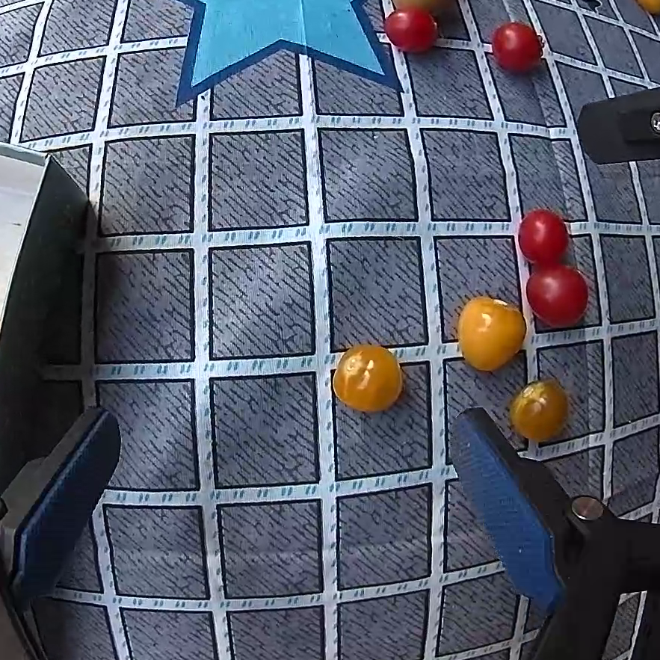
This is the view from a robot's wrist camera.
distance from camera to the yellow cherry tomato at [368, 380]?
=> About 13.4 centimetres.
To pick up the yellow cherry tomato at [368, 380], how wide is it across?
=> About 2.1 centimetres.
